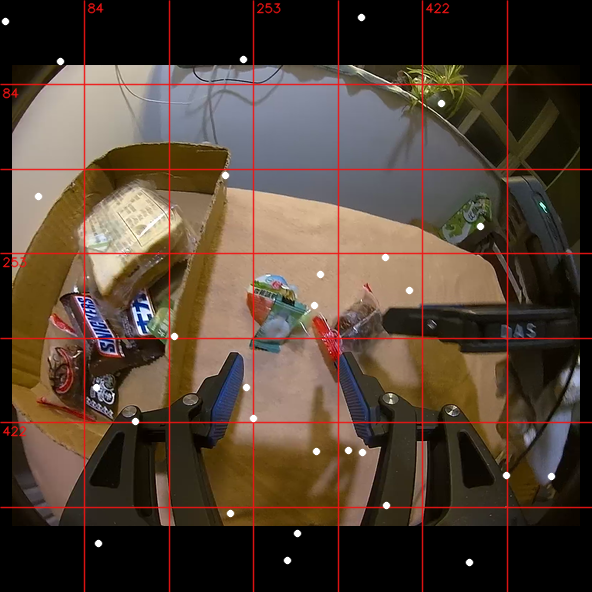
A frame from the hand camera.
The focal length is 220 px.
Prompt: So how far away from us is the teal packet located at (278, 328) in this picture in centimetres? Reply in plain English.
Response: 16.9 centimetres.

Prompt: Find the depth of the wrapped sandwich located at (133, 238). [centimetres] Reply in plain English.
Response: Depth: 12.6 centimetres.

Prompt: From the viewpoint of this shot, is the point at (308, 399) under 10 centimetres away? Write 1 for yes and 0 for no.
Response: 0

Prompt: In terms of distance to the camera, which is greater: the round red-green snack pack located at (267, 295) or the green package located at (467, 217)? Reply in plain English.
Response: Looks like the green package.

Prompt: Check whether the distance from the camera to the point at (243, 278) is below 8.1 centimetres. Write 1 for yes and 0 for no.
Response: 0

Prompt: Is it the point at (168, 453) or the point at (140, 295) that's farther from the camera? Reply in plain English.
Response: The point at (140, 295), I'd say.

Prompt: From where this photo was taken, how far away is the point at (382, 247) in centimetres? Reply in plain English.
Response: 26.3 centimetres from the camera.

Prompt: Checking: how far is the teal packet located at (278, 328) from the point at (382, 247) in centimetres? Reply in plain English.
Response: Roughly 18.4 centimetres.

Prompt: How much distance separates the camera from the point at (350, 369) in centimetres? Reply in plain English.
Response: The camera is 9.9 centimetres from the point at (350, 369).

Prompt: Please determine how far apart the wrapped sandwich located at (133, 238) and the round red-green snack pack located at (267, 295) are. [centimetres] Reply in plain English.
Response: About 11.6 centimetres.

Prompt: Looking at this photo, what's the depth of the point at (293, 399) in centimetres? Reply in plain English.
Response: Around 16.5 centimetres.

